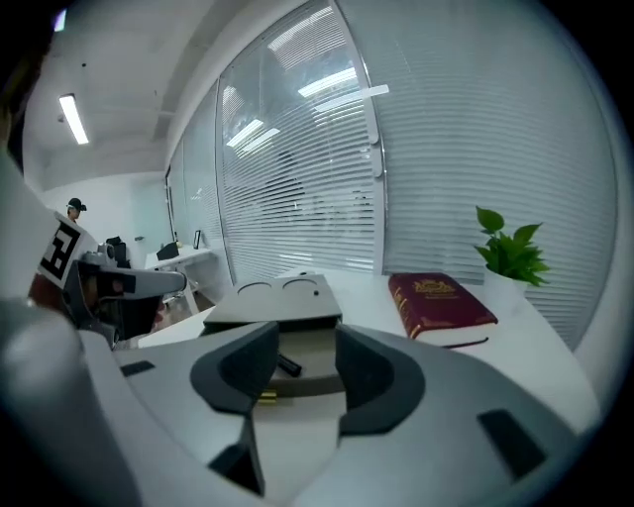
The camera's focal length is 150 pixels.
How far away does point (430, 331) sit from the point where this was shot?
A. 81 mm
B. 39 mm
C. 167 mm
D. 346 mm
C

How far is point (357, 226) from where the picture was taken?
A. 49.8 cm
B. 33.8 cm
A

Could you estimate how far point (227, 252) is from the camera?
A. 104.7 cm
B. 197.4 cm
A

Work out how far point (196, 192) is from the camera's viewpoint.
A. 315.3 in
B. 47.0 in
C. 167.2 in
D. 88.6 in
B

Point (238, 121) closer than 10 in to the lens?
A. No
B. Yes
A

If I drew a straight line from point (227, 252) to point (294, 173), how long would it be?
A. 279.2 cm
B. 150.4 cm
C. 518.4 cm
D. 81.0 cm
D

